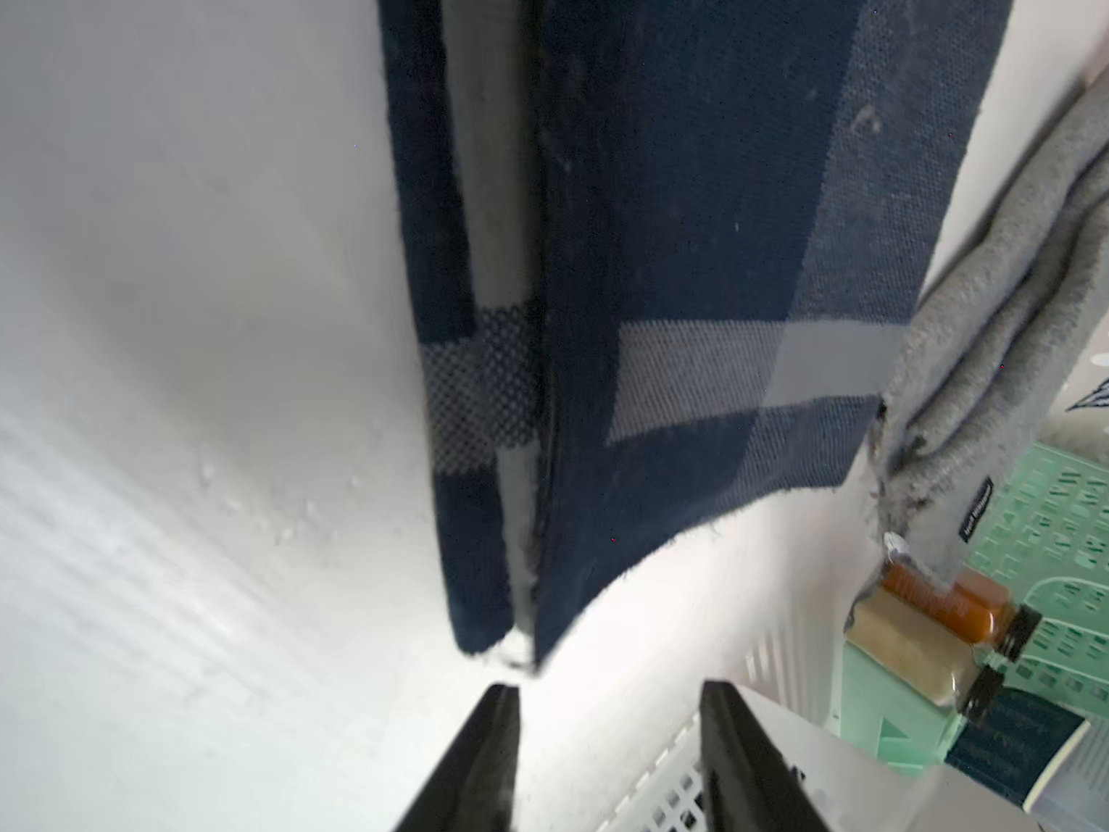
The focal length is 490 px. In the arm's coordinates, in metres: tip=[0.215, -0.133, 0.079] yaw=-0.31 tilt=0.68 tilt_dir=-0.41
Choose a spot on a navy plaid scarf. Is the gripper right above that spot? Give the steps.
Navy plaid scarf: pixel (678, 225)
Spot straight below the gripper: (466, 515)
Offset right in the picture ≈ 0.055 m
Offset up in the picture ≈ 0.072 m
Picture right, in the arm's axes = (cos(yaw), sin(yaw)) = (cos(-0.31), sin(-0.31)) = (0.952, -0.305)
Picture up, in the arm's axes = (-sin(yaw), cos(yaw)) = (0.305, 0.952)
Move = offset right · picture right + offset up · picture up = 0.055 · (0.952, -0.305) + 0.072 · (0.305, 0.952) = (0.074, 0.052) m
Goal = tip + move = (0.215, -0.133) + (0.074, 0.052) = (0.289, -0.081) m
Length of the move = √(0.074² + 0.052²) = 0.090 m
Lined up (within 0.02 m)? 0.090 ≥ 0.02, so no
